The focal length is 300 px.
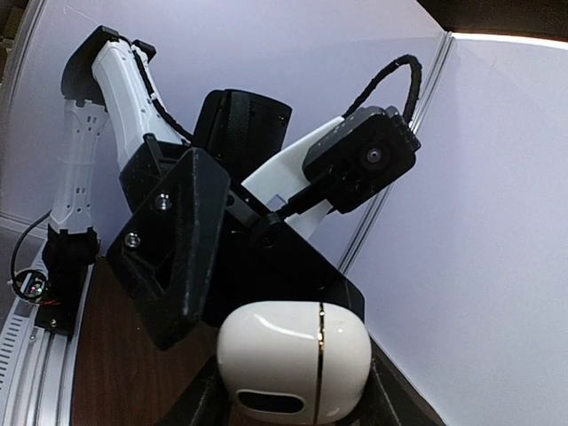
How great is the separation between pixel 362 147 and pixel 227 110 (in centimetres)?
11.1

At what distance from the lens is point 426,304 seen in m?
0.683

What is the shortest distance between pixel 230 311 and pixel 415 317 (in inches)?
27.25

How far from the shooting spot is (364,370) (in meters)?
0.069

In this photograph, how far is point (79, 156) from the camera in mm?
348

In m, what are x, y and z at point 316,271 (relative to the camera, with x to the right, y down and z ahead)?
(0.015, 0.031, 0.155)

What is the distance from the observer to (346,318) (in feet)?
0.239

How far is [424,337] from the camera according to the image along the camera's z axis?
65.5cm

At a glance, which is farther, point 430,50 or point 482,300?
point 430,50

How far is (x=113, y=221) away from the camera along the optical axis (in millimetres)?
614

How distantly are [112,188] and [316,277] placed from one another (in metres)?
0.596

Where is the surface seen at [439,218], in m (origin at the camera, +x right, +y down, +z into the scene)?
(0.396, 0.020, 0.721)

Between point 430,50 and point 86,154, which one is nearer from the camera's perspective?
point 86,154

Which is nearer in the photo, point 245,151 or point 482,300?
point 245,151

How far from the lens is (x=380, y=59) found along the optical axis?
72.2 centimetres

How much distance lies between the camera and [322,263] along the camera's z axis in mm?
155

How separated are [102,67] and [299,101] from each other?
0.480 meters
